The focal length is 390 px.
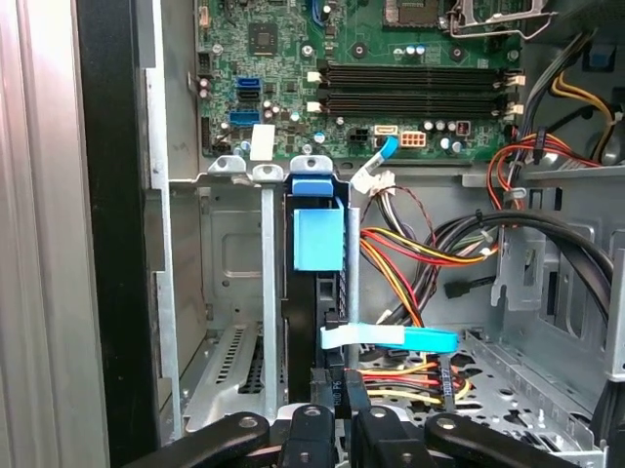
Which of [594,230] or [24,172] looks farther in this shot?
[24,172]

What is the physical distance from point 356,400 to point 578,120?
1.036ft

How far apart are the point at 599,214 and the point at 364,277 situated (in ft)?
0.55

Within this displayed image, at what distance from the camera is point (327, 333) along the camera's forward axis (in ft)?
0.52

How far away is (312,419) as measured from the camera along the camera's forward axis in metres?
0.11

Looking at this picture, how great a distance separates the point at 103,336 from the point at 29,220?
227mm

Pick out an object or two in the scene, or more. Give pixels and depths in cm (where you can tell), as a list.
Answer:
- blue flat cable (391,336)
- disk (316,234): 16.3 cm

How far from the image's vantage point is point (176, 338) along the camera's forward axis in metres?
0.16

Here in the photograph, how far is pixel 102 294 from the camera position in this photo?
0.14 m

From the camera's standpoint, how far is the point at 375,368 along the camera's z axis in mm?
279

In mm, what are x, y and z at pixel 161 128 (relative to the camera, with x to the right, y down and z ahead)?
(-57, -42, 145)

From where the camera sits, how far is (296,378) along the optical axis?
0.17m

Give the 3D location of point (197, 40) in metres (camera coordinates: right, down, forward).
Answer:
(-0.085, -0.147, 0.282)

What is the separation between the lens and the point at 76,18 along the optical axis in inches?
5.21

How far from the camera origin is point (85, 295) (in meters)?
0.32

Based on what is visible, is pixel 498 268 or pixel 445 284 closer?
pixel 498 268

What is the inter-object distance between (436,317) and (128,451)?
10.16 inches
